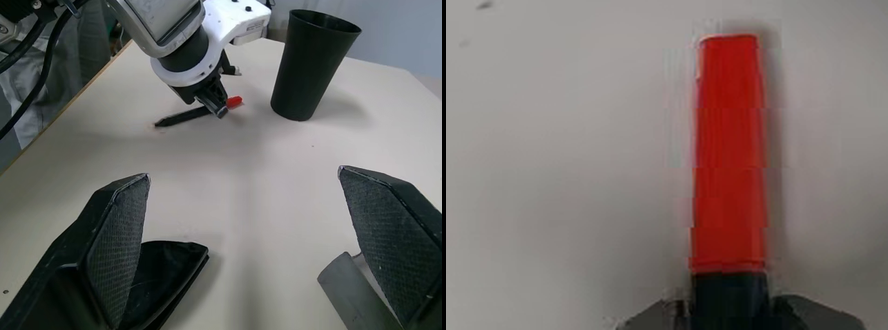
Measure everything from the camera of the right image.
Need to know how long the red-capped marker at pixel (730, 155) is before moving on.
0.035 m.
width of the red-capped marker at pixel (730, 155)?
0.010 m.
For this image, determine the depth of the red-capped marker at pixel (730, 155).
0.103 m.
